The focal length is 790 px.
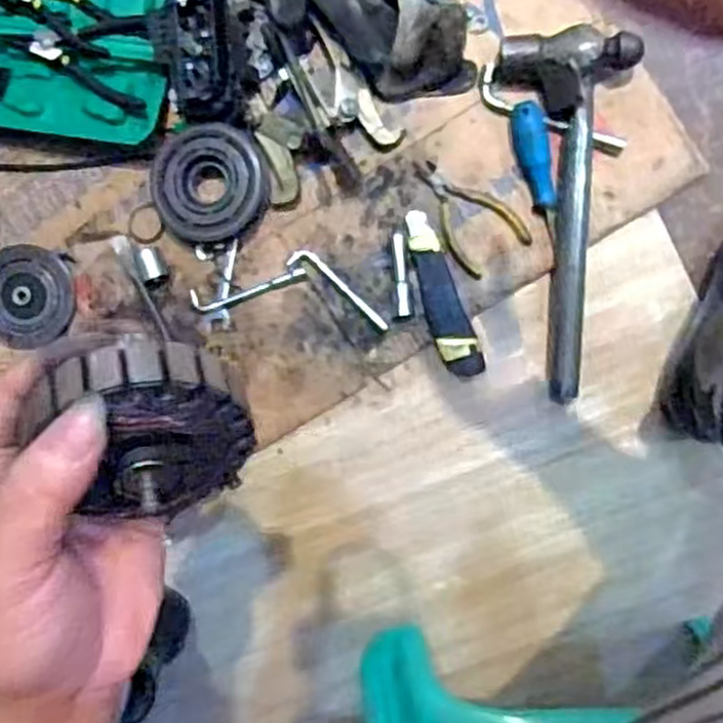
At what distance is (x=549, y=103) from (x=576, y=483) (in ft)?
1.174

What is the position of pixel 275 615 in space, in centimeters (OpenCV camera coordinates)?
(-8.7, 25.2, 79.5)

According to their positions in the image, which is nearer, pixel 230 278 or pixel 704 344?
pixel 704 344

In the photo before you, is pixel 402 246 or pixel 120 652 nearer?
pixel 120 652

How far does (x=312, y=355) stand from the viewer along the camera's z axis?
0.784 metres

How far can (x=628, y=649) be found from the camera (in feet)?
2.591

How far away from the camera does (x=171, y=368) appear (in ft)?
0.812

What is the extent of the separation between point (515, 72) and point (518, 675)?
0.570m

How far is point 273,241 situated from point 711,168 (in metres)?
0.410

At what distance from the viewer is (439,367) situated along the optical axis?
78.2 cm

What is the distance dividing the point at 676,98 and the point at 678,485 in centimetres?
35.7

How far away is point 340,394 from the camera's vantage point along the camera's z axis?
770 mm

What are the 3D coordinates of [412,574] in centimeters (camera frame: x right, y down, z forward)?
(4.7, 20.7, 79.6)

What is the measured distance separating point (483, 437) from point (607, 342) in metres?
0.146

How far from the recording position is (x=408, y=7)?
2.350 feet

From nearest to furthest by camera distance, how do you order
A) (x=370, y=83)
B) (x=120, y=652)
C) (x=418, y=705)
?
1. (x=120, y=652)
2. (x=418, y=705)
3. (x=370, y=83)

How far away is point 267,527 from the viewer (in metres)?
0.794

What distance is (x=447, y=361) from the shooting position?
30.19 inches

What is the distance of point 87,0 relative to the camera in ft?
2.504

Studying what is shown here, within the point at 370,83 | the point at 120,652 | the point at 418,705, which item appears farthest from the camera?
the point at 370,83

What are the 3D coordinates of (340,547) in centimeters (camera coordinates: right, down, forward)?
(-2.3, 18.5, 80.5)

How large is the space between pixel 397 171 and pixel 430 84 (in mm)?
87

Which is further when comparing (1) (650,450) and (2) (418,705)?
(1) (650,450)
